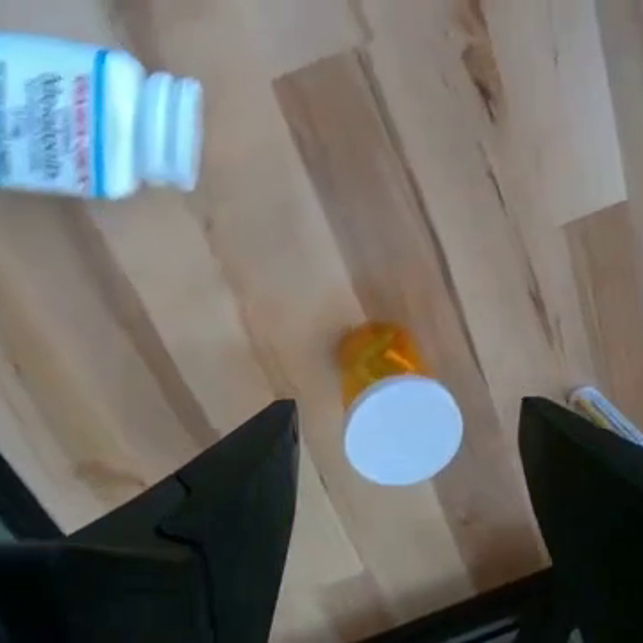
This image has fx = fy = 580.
Which arrow key, left or right, moves a cursor on this image from the blue-labelled white bottle at x=49, y=133 toward the orange white-capped bottle at x=388, y=402?
Answer: right
Sweeping your eyes across from the left edge, would the blue-labelled white bottle at x=49, y=133 be seen before or after the midpoint?
Answer: before
